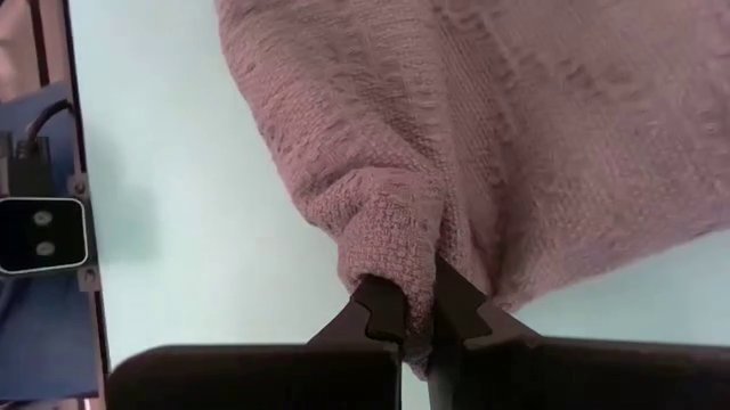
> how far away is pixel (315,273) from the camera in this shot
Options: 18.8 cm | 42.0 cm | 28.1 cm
18.8 cm
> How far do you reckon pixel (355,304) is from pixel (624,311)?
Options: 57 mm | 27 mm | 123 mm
123 mm
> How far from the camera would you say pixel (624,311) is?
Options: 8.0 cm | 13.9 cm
13.9 cm
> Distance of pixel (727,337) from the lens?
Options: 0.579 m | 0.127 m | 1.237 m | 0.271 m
0.127 m
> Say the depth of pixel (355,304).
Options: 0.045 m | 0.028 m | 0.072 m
0.072 m
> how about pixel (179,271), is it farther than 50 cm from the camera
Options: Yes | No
No
